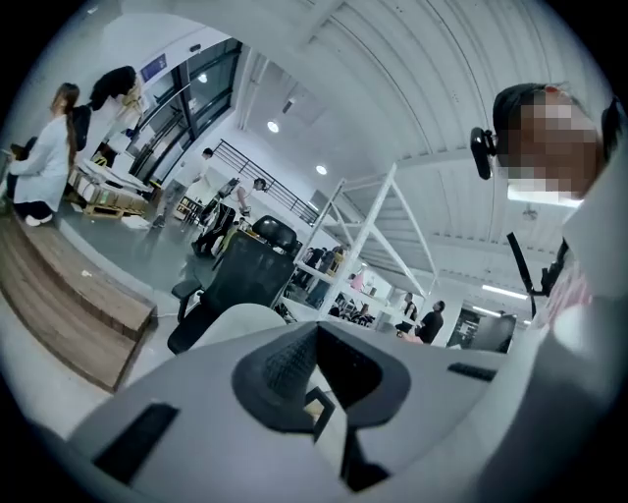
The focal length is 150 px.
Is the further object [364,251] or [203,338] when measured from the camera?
[364,251]

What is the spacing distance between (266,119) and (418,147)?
5.83m

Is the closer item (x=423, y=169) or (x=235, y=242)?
(x=235, y=242)

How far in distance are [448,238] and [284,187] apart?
21.264ft

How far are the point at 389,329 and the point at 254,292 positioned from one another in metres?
2.06

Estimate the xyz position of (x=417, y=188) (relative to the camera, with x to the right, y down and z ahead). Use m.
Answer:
(1.616, -0.985, 1.954)

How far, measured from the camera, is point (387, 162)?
6.108 feet

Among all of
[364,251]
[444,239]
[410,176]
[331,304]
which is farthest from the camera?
[444,239]

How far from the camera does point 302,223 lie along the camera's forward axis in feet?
23.29

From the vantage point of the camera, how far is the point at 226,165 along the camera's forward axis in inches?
203.96

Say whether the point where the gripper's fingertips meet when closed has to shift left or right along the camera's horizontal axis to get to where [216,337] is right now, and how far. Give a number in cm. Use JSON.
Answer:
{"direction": "left", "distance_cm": 30.7}

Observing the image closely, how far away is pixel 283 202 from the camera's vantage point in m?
6.62

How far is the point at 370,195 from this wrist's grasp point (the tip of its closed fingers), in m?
1.37

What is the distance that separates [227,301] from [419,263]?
7.986 ft

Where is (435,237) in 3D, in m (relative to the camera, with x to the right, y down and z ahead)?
(2.581, -0.282, 2.653)

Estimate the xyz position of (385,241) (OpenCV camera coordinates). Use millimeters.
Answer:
(498, -65, 992)

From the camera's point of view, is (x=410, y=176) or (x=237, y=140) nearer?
(x=410, y=176)

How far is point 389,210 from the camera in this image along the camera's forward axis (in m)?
1.31

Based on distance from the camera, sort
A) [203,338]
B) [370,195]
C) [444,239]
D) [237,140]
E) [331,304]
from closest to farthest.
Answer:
1. [203,338]
2. [331,304]
3. [370,195]
4. [444,239]
5. [237,140]

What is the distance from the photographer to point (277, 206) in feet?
21.38

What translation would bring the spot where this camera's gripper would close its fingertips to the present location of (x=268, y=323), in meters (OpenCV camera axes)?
(-0.182, 0.220, 0.390)

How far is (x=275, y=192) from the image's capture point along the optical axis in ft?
20.92

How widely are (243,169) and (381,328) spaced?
7207 mm

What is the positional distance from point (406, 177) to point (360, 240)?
1.86 metres

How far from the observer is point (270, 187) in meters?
6.24

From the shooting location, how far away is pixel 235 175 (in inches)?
215.20

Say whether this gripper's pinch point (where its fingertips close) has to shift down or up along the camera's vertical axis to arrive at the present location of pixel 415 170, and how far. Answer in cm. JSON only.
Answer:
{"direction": "up", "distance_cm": 107.3}
